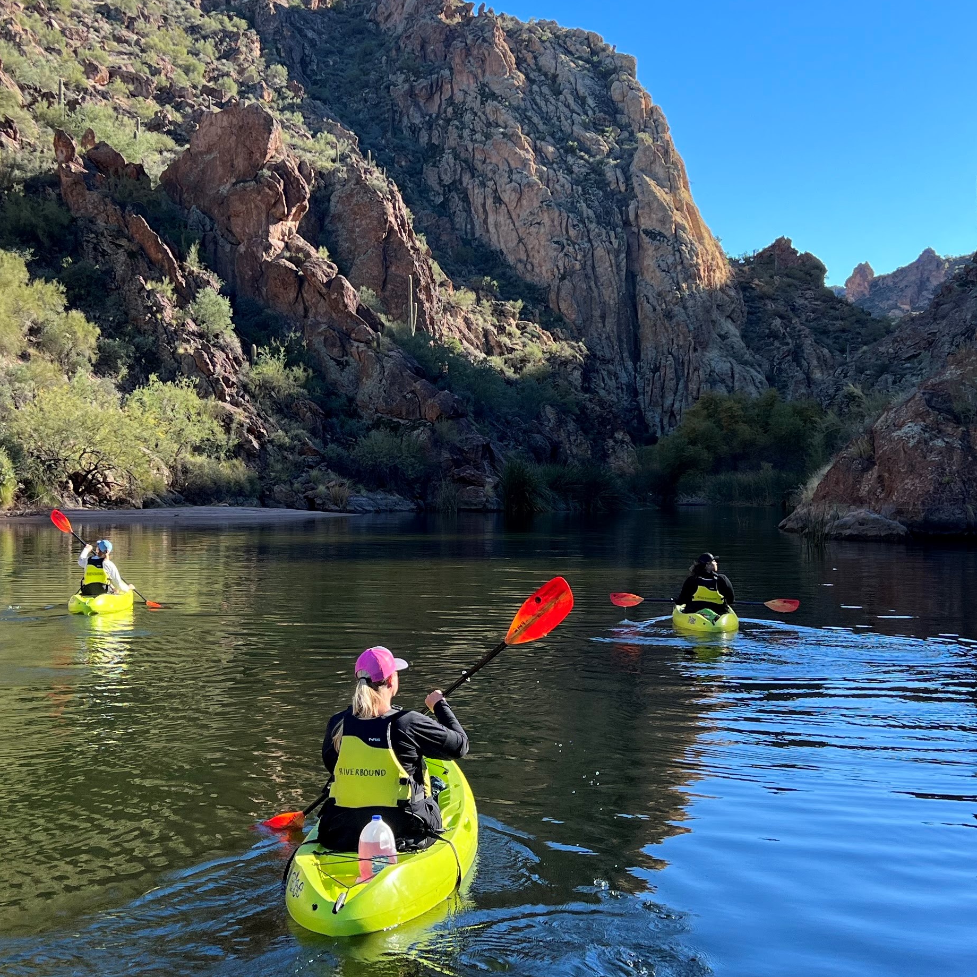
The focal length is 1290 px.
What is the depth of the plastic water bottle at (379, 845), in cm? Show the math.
Edge pixels: (374, 816), (372, 877)
True size ≈ 33.7 cm
Apparent size = √((374 - 372)² + (877 - 816)²) = 61 px
Distance from the camera = focal length × true size / apparent size = 1290 × 33.7 / 61 = 712.7 cm
